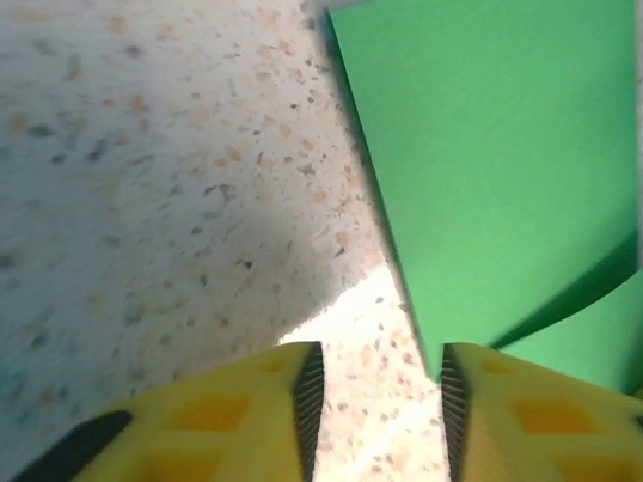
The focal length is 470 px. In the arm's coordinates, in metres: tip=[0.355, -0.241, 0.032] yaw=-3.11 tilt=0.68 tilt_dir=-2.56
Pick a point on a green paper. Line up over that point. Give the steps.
Green paper: pixel (490, 75)
Going straight down, the gripper lands at: (337, 332)
Gap right in the image ≈ 0.045 m
Gap up in the image ≈ 0.062 m
Image right, in the arm's axes = (cos(yaw), sin(yaw)) = (cos(-3.11), sin(-3.11)) = (-1.000, -0.032)
Image up, in the arm's axes = (-sin(yaw), cos(yaw)) = (0.032, -1.000)
Move = gap right · image right + gap up · image up = 0.045 · (-1.000, -0.032) + 0.062 · (0.032, -1.000) = (-0.043, -0.063) m
Goal = tip + move = (0.355, -0.241) + (-0.043, -0.063) = (0.312, -0.304) m
Distance to move = √((-0.043)² + (-0.063)²) = 0.076 m
Lined up to begin with (within 0.02 m)? 0.076 ≥ 0.02, so no
